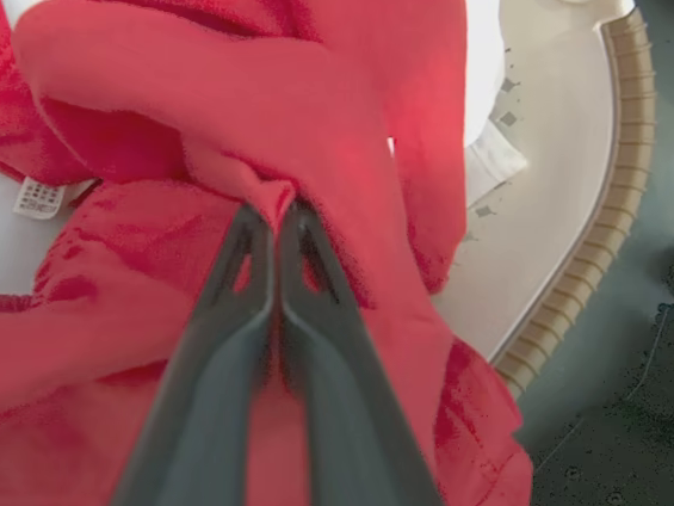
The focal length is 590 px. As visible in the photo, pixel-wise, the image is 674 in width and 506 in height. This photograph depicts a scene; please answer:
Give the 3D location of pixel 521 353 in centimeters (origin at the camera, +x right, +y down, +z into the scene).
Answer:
(5.6, 3.0, 19.0)

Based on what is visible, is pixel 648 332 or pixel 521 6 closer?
pixel 521 6

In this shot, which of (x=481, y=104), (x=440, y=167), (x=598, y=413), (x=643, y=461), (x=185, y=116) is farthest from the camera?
(x=598, y=413)

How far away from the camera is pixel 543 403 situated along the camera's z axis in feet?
1.285

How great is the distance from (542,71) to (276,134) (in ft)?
0.462

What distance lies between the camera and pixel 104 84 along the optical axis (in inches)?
4.43

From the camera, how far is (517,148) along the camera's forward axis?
235 millimetres

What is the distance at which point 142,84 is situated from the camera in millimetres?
113

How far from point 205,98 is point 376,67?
5.7cm

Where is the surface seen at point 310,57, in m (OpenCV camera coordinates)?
(-0.006, -0.044, 0.129)

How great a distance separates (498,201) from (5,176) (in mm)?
187

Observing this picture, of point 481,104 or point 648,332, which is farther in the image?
point 648,332

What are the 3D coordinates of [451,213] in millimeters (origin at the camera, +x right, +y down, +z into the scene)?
(36, -13, 189)

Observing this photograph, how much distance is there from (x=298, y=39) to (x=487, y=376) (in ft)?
0.359

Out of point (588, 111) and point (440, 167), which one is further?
point (588, 111)

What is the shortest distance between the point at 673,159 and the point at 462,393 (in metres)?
0.347

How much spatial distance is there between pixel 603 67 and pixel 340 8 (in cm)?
10.5

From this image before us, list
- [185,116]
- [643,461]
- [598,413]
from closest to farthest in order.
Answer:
1. [185,116]
2. [643,461]
3. [598,413]

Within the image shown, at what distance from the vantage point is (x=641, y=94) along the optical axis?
0.197 m

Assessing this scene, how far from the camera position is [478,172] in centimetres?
23.7

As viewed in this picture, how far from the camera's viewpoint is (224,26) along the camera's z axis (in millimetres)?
142

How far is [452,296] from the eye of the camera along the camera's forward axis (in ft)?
0.727

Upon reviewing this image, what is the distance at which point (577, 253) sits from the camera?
0.201 meters
